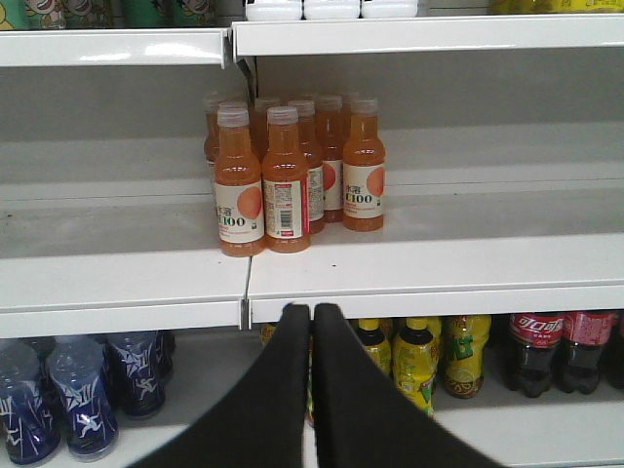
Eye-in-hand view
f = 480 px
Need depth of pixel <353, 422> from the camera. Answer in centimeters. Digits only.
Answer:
6.9
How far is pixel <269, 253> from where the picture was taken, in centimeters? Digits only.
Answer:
67.3
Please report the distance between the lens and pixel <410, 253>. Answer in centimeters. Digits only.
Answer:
66.6
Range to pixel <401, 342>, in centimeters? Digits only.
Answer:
69.1
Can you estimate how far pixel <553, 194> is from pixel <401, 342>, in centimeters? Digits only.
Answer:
42.3
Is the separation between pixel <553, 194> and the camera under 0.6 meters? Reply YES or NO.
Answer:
NO
